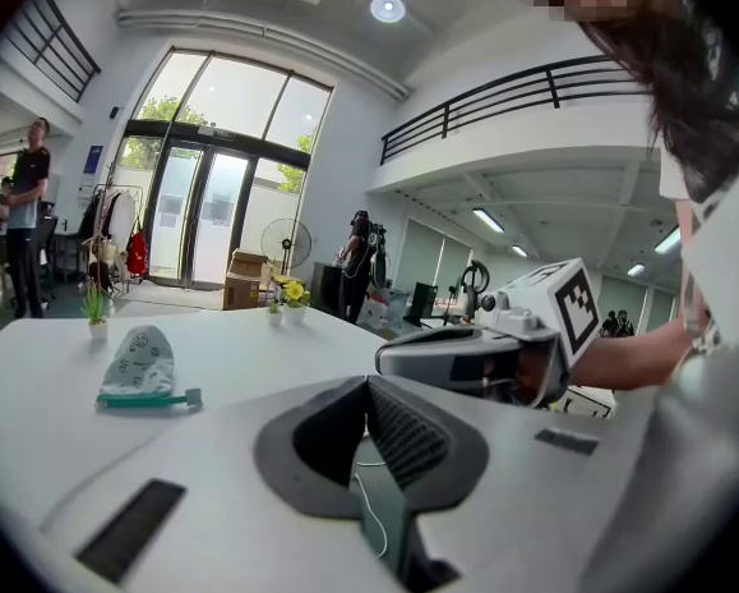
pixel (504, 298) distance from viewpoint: 0.16 m.
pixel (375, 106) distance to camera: 2.88 m.
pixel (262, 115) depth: 2.20 m.
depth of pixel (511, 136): 1.29 m.
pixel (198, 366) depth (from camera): 0.33 m.
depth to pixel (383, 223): 3.73 m.
